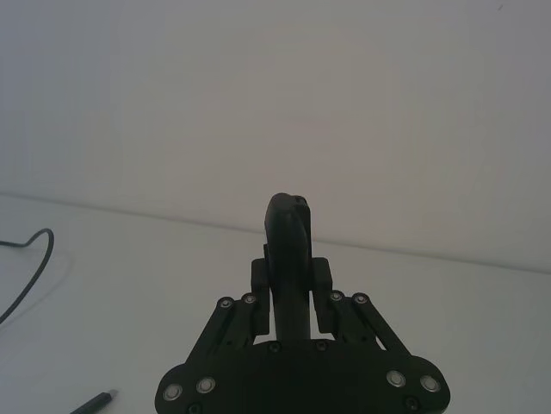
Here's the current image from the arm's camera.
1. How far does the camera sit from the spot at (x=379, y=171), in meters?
0.448
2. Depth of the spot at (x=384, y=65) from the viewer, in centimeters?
39.0
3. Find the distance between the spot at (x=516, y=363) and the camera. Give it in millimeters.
318
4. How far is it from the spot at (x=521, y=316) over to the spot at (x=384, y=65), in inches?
12.7
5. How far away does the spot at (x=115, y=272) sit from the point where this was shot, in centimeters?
44.1
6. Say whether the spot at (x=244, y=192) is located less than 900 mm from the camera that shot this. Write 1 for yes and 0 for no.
1
